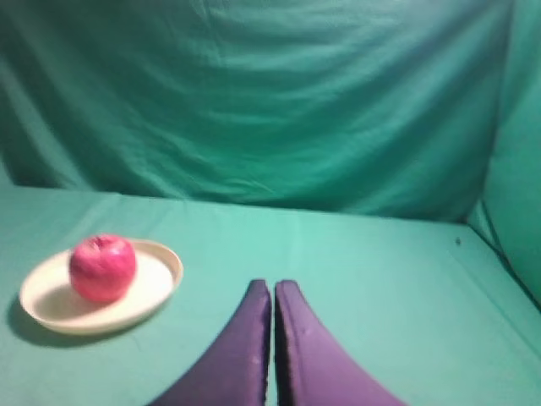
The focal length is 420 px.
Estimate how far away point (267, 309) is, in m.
0.099
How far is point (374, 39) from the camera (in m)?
0.659
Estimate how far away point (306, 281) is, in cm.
56.2
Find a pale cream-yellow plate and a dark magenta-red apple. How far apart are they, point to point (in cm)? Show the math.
Pale cream-yellow plate: pixel (51, 307), depth ≈ 49.5 cm
Dark magenta-red apple: pixel (102, 267), depth ≈ 48.2 cm
Difference across the image ≈ 8.2 cm
Depth difference = 49.5 − 48.2 = 1.3 cm
Distance = √(difference across the image² + depth difference²) = √(8.2² + 1.3²) = 8.3 cm
